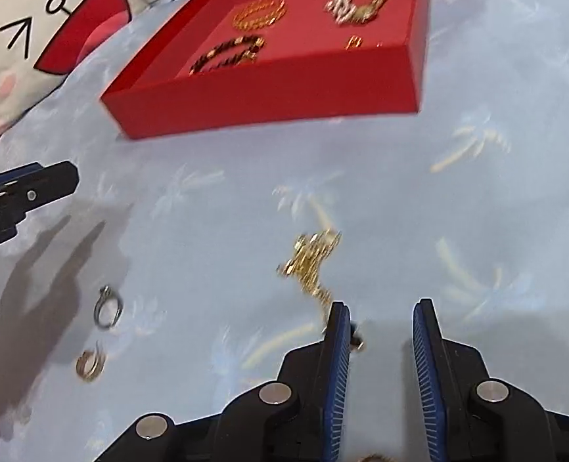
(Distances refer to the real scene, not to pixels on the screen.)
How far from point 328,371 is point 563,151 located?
16.7 centimetres

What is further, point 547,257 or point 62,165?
point 62,165

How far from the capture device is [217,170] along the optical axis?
0.250m

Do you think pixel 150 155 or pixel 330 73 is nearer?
pixel 330 73

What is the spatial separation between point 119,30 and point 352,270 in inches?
22.98

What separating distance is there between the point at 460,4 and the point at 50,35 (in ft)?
1.910

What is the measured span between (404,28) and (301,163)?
0.154 m

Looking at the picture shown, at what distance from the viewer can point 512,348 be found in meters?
0.124

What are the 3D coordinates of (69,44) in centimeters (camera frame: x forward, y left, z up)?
(53.3, 35.9, 28.0)

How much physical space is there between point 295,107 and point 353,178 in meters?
0.070

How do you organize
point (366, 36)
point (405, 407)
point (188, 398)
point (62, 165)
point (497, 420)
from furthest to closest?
1. point (366, 36)
2. point (62, 165)
3. point (188, 398)
4. point (405, 407)
5. point (497, 420)

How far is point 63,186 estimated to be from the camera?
205 mm

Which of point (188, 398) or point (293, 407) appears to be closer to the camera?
point (293, 407)

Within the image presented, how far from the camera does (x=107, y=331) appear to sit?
7.87 inches

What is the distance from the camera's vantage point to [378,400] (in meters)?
0.133

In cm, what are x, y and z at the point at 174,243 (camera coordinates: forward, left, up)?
(22.3, 6.2, -0.7)

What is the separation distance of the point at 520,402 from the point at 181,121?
0.277m

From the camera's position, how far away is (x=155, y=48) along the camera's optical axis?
34.0 centimetres

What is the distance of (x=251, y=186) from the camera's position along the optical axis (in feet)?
0.752

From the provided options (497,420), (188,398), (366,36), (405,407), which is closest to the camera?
(497,420)

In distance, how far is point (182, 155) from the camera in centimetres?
27.7

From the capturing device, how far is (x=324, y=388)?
0.276ft

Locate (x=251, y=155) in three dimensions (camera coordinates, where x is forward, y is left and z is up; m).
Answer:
(0.249, 0.021, 0.046)
